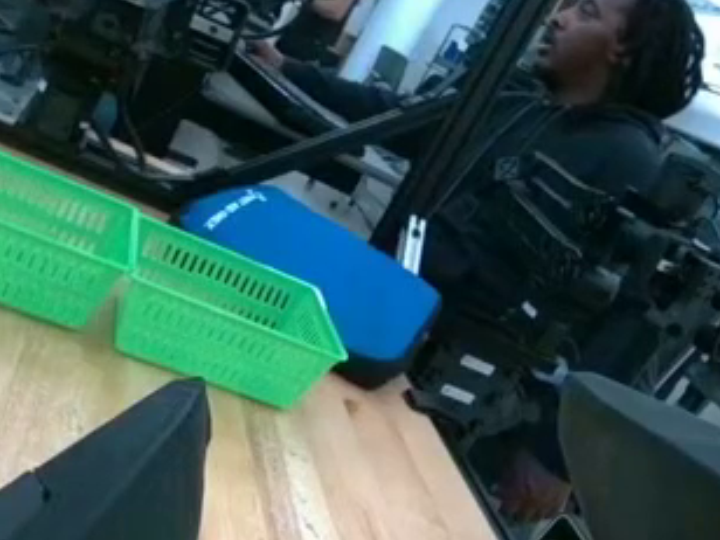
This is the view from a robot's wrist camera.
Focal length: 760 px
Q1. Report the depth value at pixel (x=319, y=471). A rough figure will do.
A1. about 48 centimetres

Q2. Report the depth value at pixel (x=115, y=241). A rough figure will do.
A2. about 53 centimetres

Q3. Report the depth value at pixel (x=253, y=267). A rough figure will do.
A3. about 58 centimetres

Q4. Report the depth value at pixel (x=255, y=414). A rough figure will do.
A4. about 50 centimetres

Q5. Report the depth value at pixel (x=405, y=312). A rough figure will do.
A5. about 70 centimetres

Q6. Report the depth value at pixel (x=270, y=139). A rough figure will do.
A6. about 123 centimetres

